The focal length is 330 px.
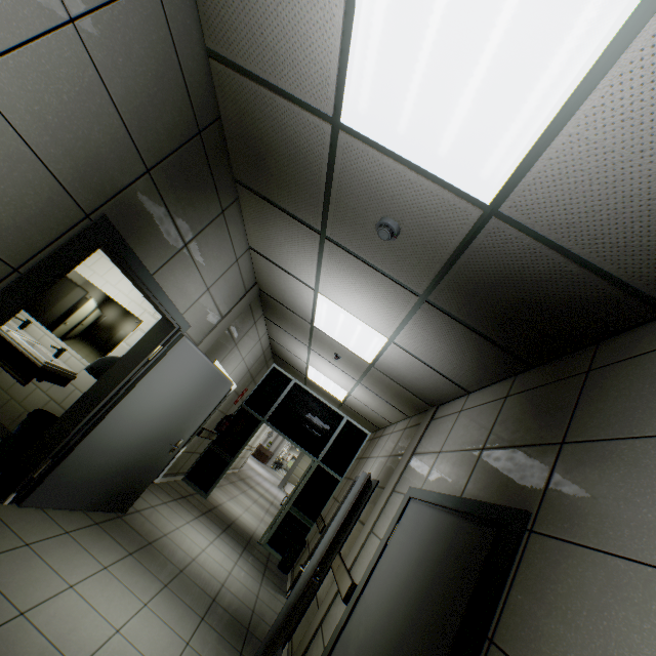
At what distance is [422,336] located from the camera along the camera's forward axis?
3.14 m

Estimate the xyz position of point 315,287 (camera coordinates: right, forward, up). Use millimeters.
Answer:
(-145, 3717, 459)

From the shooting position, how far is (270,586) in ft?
17.3

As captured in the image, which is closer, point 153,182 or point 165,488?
point 153,182

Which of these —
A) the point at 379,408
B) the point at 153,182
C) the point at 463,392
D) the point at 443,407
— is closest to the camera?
the point at 153,182

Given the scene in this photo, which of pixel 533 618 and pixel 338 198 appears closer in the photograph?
pixel 533 618

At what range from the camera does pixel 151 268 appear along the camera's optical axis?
2.74m

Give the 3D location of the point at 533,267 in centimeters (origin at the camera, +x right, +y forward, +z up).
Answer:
(116, 185, 34)

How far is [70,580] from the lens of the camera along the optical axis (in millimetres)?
2602

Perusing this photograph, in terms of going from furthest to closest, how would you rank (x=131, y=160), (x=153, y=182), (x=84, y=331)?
(x=84, y=331), (x=153, y=182), (x=131, y=160)

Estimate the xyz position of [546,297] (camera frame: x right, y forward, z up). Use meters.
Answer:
(1.31, 1.96, 0.18)

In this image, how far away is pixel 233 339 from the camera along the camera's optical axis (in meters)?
5.20

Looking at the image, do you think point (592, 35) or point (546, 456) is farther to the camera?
point (546, 456)

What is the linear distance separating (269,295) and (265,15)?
11.1ft

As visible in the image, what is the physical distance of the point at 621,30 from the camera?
1036 millimetres

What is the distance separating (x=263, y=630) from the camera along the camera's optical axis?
3.93m

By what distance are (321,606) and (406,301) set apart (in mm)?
3367

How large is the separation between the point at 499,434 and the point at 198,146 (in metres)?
3.08

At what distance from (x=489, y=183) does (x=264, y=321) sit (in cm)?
480

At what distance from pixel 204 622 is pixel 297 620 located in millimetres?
1254

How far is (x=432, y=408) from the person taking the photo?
4352 millimetres

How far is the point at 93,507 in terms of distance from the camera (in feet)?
11.9

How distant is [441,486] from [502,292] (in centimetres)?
169
